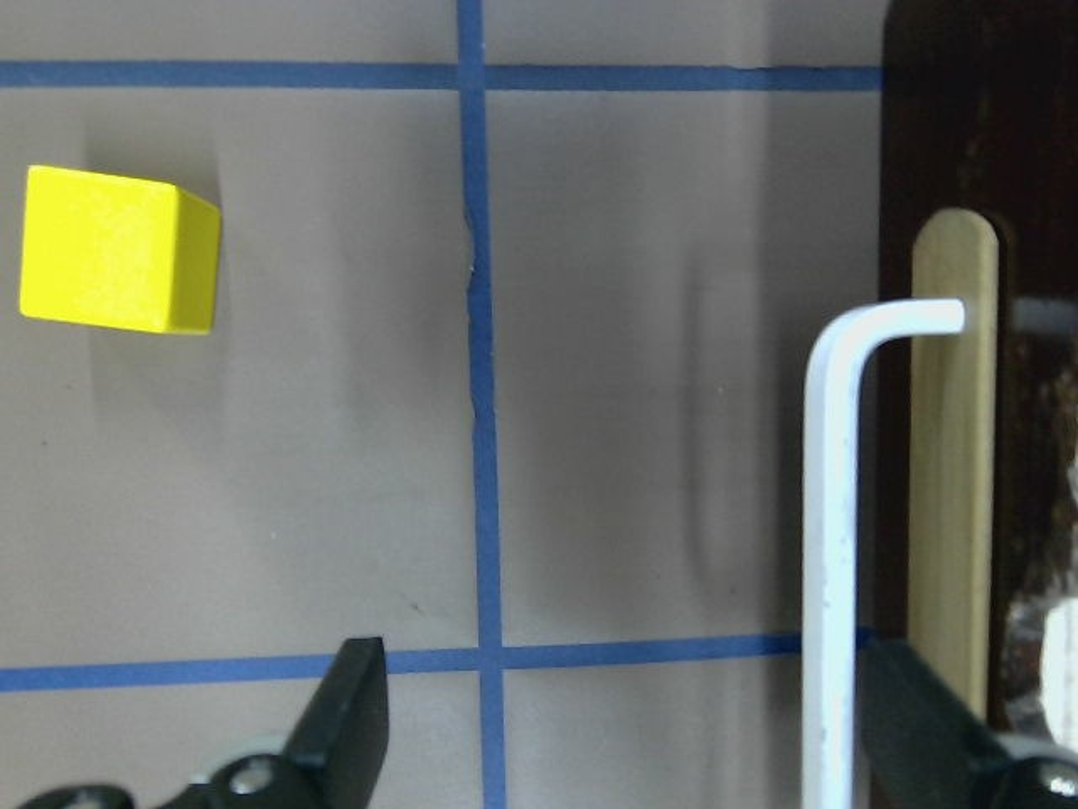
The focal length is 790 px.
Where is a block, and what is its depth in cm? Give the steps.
Position in the image: (118, 253)
Endpoints: (110, 327), (128, 178)
Size in pixels = √((128 − 110)² + (327 − 178)²) = 150 px
Real size ≈ 5.0 cm
Distance = focal length × real size / size in pixels = 790 × 5.0 / 150 = 26.3 cm
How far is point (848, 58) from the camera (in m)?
0.332
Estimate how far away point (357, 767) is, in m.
0.119
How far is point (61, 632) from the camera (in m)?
0.329
